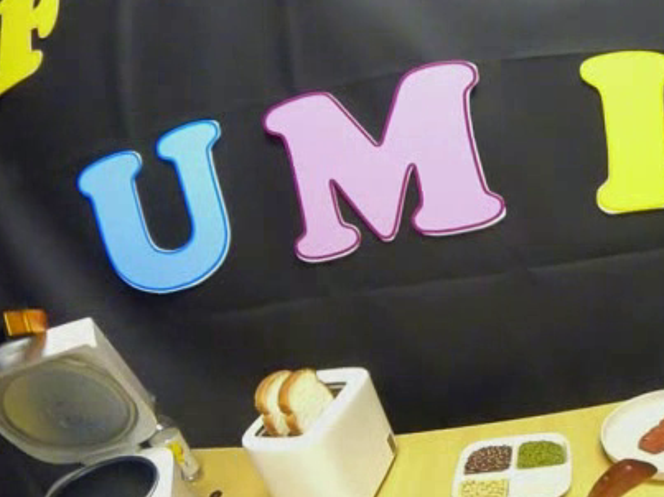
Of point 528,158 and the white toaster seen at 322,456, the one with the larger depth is point 528,158.
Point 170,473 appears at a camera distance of 63.3 cm.
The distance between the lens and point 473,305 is 87.9 cm.
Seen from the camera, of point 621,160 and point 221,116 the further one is point 221,116.
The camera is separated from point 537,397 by 88.0 cm.
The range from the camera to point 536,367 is 87.2 cm.
